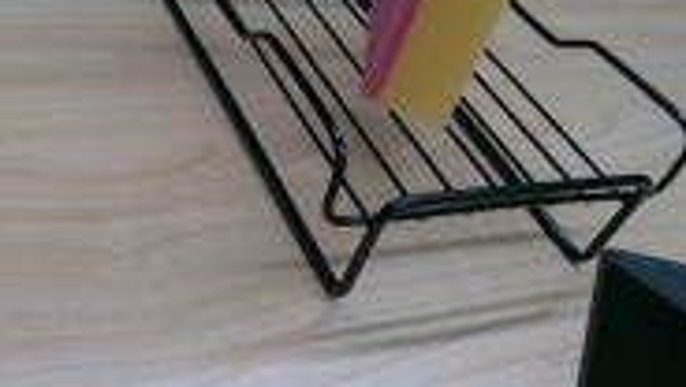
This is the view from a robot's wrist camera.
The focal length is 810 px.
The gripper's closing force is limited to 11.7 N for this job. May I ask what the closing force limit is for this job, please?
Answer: 11.7 N
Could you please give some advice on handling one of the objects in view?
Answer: Grip the black wire rack by one of its sturdy outer bars and lift it gently so that it stays level.
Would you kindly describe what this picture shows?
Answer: A black wire rack stands on a light wood-grain surface, with a pink and yellow flat-sided object partly visible at the top and a dark piece at the lower right corner.
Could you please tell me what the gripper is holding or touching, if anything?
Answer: Nothing that can be seen
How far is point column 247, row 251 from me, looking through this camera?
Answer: 26.4cm.
